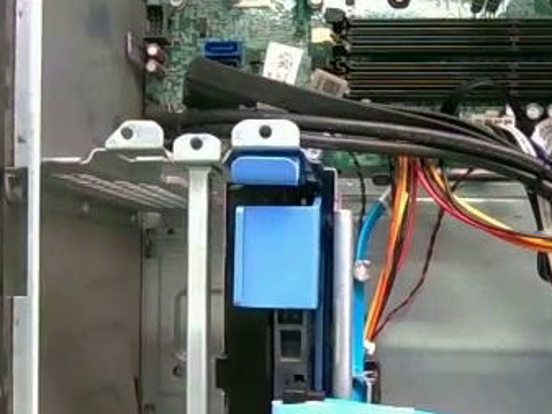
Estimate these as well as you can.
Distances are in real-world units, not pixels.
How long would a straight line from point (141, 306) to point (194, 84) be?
about 12.1 centimetres

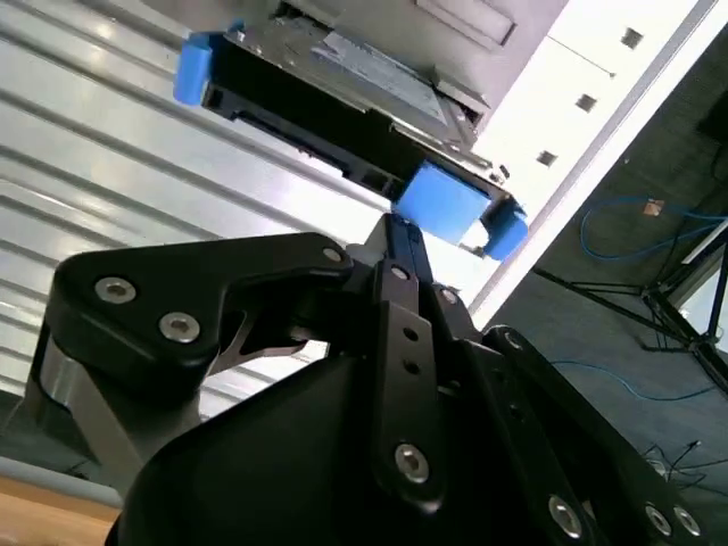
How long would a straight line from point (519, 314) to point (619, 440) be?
about 136.4 centimetres

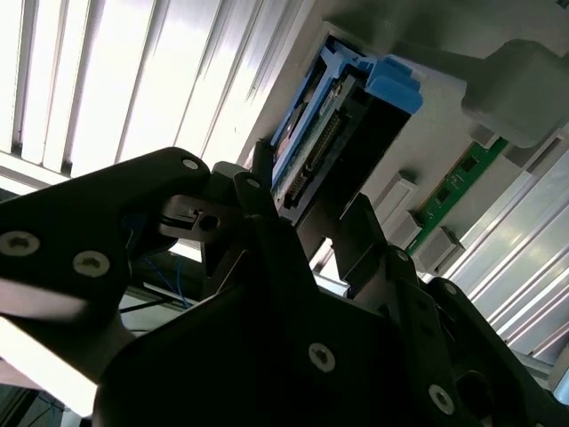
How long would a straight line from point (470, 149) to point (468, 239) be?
about 9.3 centimetres

